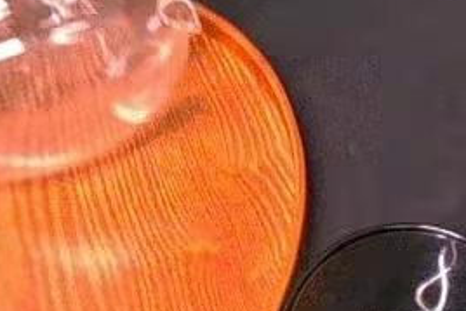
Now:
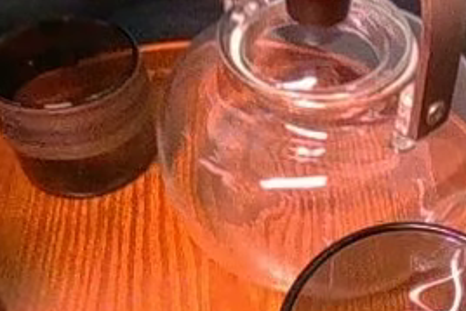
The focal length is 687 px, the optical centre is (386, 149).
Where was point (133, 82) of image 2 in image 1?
out of view
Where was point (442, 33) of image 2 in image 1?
out of view
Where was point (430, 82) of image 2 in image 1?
out of view
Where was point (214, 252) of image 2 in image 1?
out of view
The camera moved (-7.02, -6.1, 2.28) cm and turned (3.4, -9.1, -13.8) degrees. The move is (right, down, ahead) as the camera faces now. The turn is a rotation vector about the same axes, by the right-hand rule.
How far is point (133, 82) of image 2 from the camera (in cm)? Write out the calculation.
Match in image 1: out of view, so can't triangulate
Depth ≈ 30.5 cm
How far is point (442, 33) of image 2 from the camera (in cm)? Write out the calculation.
Match in image 1: out of view, so can't triangulate
Depth ≈ 21.7 cm
